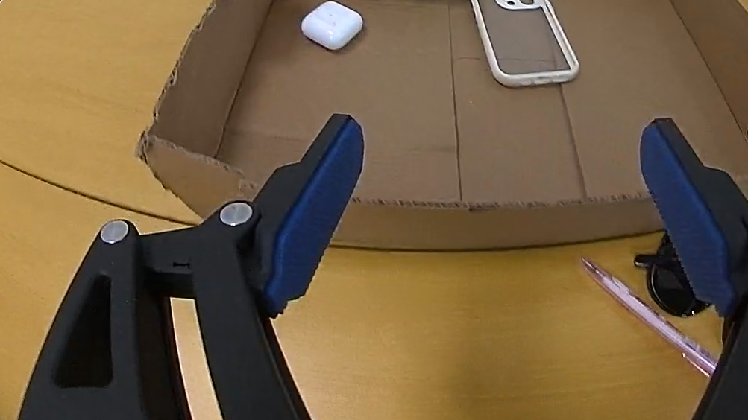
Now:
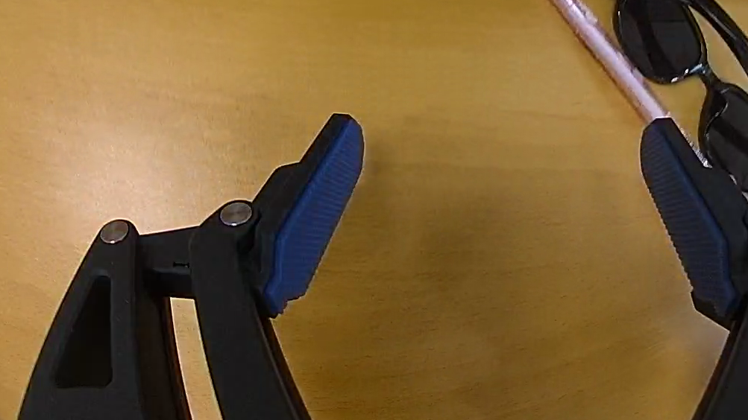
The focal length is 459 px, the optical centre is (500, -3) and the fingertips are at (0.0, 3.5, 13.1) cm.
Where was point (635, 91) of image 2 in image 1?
[672, 338]
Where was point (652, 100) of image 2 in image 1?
[686, 339]
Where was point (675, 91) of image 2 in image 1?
[703, 320]
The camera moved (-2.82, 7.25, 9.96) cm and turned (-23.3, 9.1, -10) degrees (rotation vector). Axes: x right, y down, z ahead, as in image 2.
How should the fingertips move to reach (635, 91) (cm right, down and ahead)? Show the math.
In image 1: (672, 338)
Lens distortion: too large to triangulate
Depth ≈ 19.1 cm
Right of the camera ≈ 5.9 cm
Down from the camera ≈ 4.1 cm
From the fingertips = (right, down, depth) - fingertips = (5.9, 4.1, 19.1) - (0.0, 3.5, 13.1) = (5.9, 0.6, 6.0) cm
If I closed now, would that point be between the fingertips? no
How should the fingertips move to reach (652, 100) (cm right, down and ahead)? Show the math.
In image 1: (686, 339)
Lens distortion: too large to triangulate
Depth ≈ 19.0 cm
Right of the camera ≈ 6.6 cm
Down from the camera ≈ 4.5 cm
From the fingertips = (right, down, depth) - fingertips = (6.6, 4.5, 19.0) - (0.0, 3.5, 13.1) = (6.6, 1.0, 5.9) cm
If I closed now, would that point be between the fingertips? no
